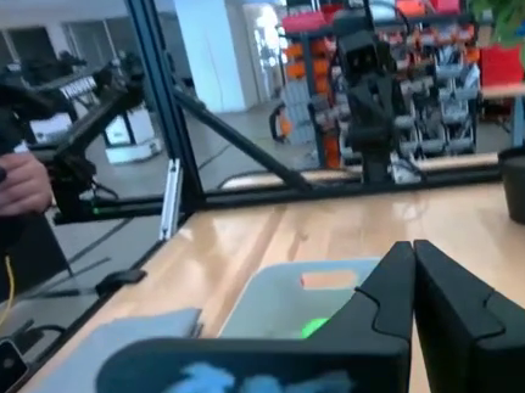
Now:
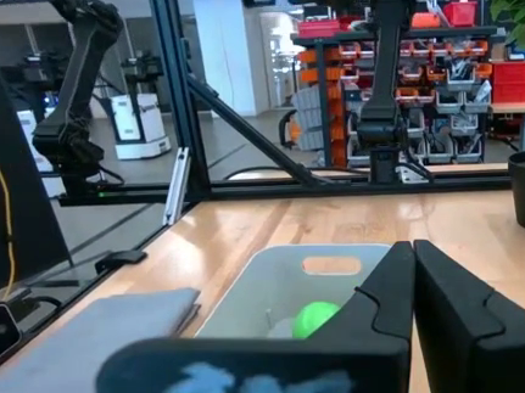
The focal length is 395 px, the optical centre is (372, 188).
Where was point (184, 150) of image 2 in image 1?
[175, 161]
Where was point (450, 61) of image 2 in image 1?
[437, 47]
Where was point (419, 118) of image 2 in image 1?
[410, 106]
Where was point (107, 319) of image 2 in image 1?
[112, 345]
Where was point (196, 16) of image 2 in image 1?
[177, 12]
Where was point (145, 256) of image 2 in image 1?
[144, 274]
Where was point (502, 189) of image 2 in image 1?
[494, 182]
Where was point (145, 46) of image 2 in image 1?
[127, 48]
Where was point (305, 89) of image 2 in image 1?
[293, 83]
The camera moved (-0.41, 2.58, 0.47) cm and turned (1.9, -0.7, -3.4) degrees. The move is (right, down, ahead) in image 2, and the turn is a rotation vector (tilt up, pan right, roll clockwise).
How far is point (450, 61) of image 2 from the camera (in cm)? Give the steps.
Same point in image 1: (437, 47)
Lens distortion: small
Without the rotation = (437, 47) rotated by (-1.9, 0.7, 3.4) degrees = (449, 65)
Parallax in y = 65 - 61 = 4 px, too small to triangulate
Depth: about 229.2 cm
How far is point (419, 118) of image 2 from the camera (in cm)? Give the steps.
Same point in image 1: (410, 106)
Lens distortion: small
Without the rotation = (410, 106) rotated by (-1.9, 0.7, 3.4) degrees = (419, 122)
Parallax in y = 122 - 118 = 4 px, too small to triangulate
Depth: about 238.5 cm
